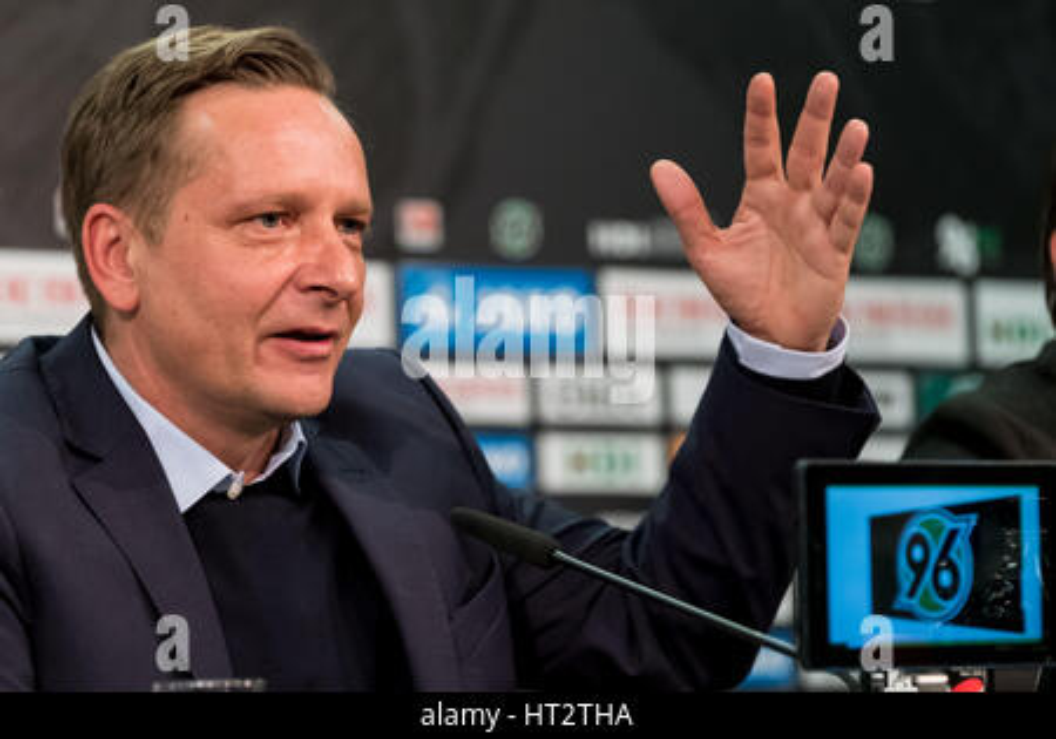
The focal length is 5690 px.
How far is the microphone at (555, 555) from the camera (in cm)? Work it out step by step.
Opposite edges: (450, 517), (786, 642)
Physical span across the view ~ 19.8 cm
Span in the image = sqrt((786 - 450)**2 + (642 - 517)**2) = 358 px
Depth = focal length * physical span / span in the image = 5690 * 19.8 / 358 = 314.7 cm
